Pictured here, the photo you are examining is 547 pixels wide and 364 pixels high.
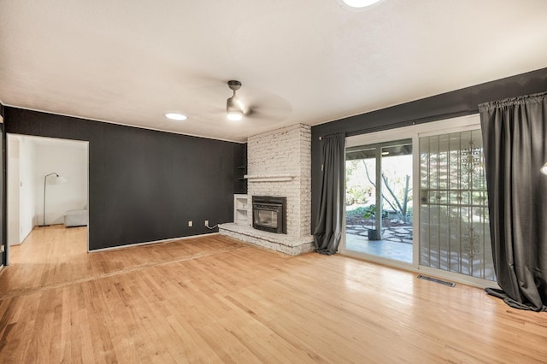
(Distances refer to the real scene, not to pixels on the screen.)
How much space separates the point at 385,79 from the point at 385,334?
8.22 ft

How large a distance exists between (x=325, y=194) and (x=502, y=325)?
2.74 metres

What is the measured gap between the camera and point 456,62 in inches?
92.0

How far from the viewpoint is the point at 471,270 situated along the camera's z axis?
9.76 ft

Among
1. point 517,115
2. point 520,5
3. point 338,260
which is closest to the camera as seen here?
point 520,5

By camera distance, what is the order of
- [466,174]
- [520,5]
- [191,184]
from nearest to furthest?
1. [520,5]
2. [466,174]
3. [191,184]

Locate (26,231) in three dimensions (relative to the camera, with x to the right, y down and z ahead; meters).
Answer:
(-5.76, 1.16, 5.67)

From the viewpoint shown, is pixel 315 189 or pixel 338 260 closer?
pixel 338 260

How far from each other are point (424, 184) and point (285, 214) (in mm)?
2465

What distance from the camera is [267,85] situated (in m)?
2.83

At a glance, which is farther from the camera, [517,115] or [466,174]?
[466,174]

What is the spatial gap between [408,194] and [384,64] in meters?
2.27

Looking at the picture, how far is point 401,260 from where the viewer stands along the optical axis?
3.65 metres

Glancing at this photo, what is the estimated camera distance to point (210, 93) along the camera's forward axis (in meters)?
3.08

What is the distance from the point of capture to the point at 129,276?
328 cm

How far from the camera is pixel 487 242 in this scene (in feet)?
9.46

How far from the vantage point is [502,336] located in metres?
1.97

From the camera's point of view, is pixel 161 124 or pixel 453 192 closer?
pixel 453 192

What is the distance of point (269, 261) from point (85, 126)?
401 centimetres

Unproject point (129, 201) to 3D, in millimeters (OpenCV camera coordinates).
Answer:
(-2840, 379, 4809)

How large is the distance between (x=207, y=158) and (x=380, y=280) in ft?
14.7

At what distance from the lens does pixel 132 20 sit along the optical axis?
1.72m

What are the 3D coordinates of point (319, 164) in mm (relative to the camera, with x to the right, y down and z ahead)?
(875, -335, 4664)
